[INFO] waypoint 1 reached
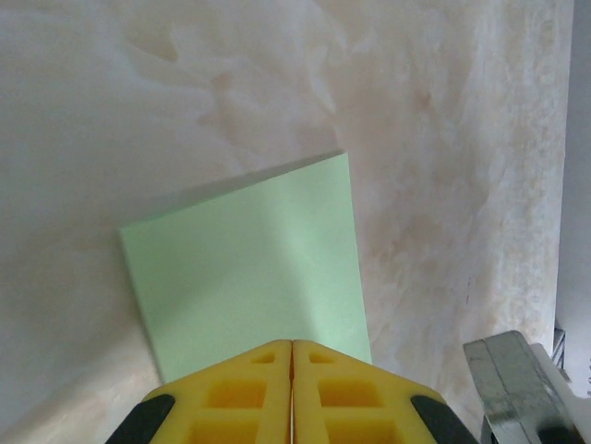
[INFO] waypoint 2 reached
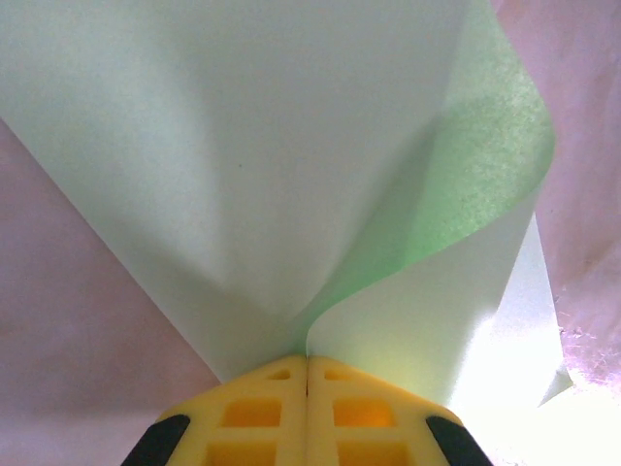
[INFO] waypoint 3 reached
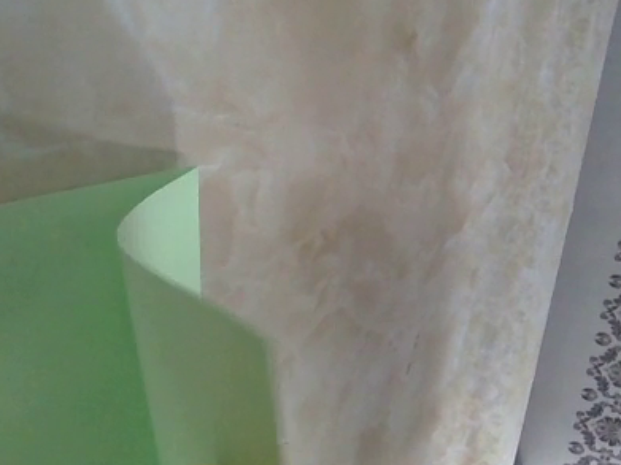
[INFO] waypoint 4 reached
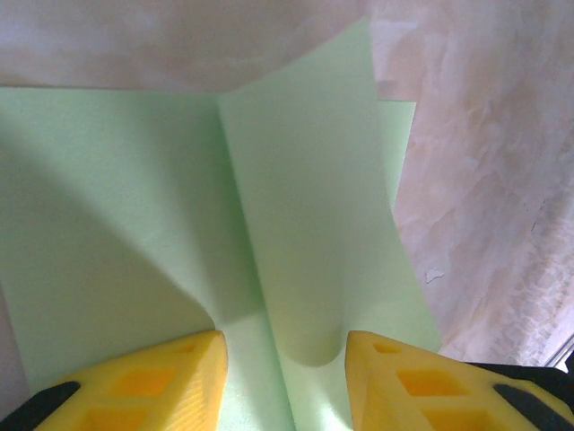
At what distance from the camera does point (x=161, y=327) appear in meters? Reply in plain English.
That's 0.081m.
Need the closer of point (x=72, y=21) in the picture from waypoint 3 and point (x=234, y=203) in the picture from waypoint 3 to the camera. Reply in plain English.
That would be point (x=72, y=21) in the picture from waypoint 3.
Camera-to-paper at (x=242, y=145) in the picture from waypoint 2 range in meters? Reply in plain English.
The depth is 0.075m.
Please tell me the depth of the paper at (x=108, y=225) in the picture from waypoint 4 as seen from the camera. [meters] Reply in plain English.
0.066m.
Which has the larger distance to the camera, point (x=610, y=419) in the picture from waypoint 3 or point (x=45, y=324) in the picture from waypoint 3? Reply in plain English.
point (x=610, y=419) in the picture from waypoint 3
